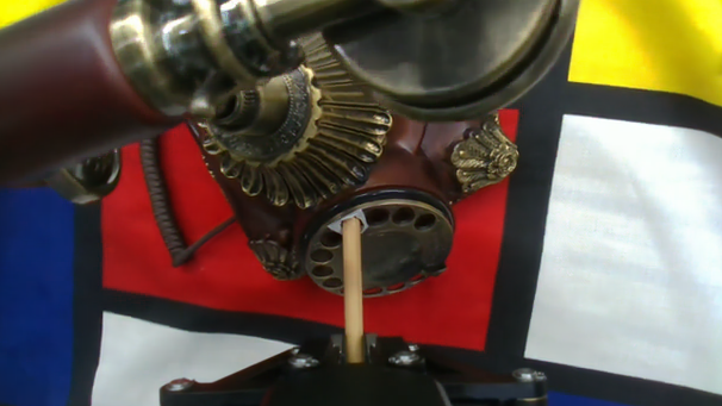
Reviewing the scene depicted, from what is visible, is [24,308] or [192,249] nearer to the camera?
[192,249]

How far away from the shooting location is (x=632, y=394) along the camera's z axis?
14.32 inches

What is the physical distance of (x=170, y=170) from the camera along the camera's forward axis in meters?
0.400

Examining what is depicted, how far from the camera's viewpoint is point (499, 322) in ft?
1.221

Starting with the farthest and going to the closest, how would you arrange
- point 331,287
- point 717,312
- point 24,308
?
point 24,308 → point 717,312 → point 331,287

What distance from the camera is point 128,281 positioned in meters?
0.423

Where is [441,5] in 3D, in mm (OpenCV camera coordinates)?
(15, -37, 101)

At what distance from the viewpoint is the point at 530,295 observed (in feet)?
1.199

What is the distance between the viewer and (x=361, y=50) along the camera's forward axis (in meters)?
0.112

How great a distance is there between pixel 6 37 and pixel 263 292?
30.6cm

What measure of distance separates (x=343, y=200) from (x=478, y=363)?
0.184 meters

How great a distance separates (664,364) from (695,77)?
18.5cm

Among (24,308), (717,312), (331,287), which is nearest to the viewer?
(331,287)

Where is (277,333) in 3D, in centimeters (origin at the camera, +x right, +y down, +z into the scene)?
(-6.3, 9.8, 40.5)

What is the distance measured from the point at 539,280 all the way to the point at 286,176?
0.198 meters

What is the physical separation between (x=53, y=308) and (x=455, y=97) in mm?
436

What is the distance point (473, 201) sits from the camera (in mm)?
361

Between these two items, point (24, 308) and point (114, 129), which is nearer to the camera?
point (114, 129)

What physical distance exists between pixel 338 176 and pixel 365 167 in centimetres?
1.5

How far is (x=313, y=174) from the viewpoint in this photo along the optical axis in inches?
10.19

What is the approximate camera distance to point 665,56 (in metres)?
0.322

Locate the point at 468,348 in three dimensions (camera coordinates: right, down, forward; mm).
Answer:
(75, 102, 379)

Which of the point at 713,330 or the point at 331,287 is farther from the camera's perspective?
the point at 713,330
